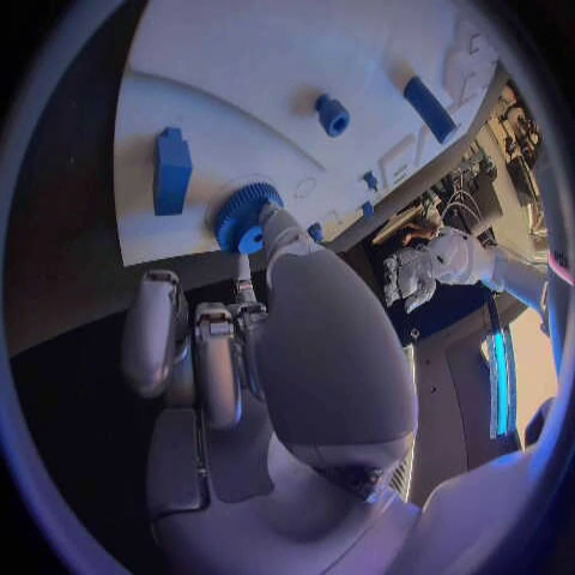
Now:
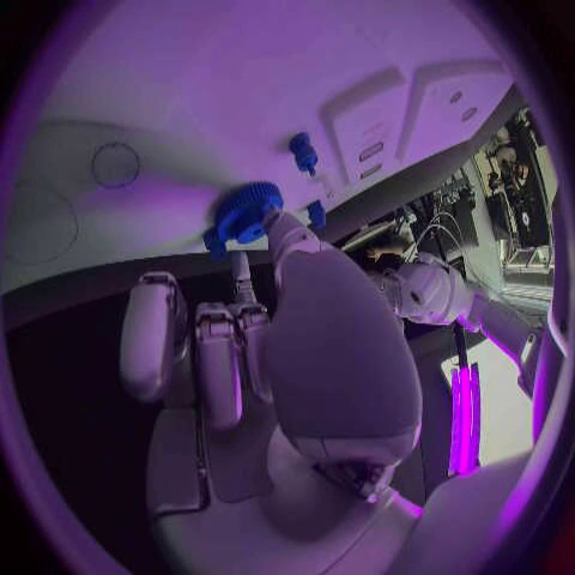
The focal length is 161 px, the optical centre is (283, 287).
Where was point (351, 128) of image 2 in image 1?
[390, 165]
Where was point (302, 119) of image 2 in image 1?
[370, 166]
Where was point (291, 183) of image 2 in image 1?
[357, 195]
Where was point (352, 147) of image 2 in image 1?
[390, 172]
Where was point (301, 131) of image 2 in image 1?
[368, 171]
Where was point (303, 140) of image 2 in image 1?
[370, 175]
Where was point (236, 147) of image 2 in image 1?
[344, 182]
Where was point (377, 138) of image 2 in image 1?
[402, 164]
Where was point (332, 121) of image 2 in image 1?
[383, 165]
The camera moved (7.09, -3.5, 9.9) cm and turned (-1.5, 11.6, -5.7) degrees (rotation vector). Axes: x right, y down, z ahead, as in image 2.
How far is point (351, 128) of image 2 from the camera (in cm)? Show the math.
In image 1: (390, 165)
Lens distortion: too large to triangulate
Depth ≈ 7.7 cm
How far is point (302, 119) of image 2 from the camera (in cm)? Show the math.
In image 1: (370, 166)
Lens distortion: too large to triangulate
Depth ≈ 7.0 cm
